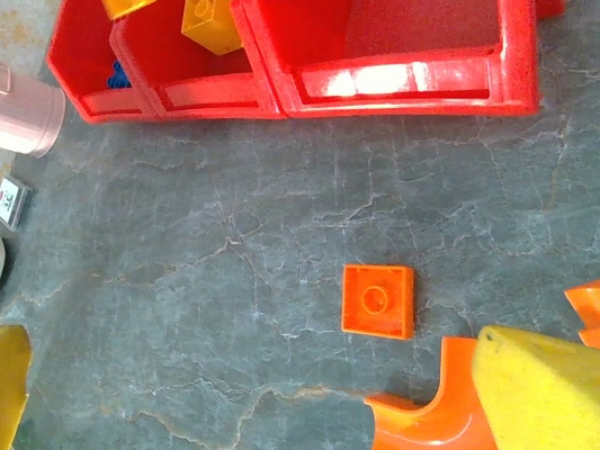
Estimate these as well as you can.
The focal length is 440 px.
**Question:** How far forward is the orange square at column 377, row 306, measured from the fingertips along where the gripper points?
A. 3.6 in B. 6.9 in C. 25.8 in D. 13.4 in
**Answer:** A

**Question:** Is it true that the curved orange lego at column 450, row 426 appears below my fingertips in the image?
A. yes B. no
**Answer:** A

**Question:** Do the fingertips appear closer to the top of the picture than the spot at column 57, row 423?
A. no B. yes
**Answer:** B

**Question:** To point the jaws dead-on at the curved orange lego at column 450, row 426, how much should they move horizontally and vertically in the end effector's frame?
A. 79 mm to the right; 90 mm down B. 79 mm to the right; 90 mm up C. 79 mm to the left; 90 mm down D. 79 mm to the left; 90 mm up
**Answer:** A

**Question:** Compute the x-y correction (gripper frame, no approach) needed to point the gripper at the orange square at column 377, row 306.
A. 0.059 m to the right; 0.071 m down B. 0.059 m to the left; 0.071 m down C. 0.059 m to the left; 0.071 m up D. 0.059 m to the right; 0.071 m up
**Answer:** A

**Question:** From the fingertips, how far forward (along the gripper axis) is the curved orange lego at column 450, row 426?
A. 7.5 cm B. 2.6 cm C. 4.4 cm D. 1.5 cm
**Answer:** C

